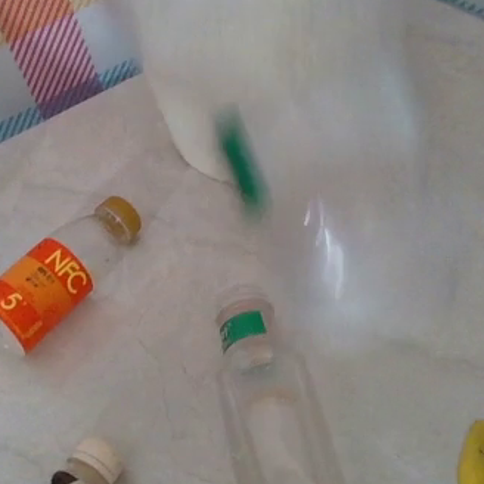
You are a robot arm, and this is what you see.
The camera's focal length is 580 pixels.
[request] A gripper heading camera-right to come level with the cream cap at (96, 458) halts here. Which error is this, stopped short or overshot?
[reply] overshot
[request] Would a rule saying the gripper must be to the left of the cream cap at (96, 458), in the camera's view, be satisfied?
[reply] no
